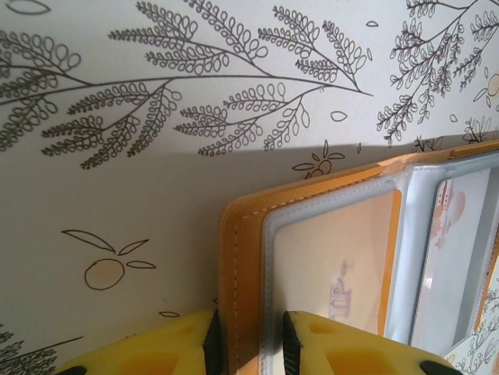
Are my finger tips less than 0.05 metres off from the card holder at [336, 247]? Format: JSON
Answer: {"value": true}
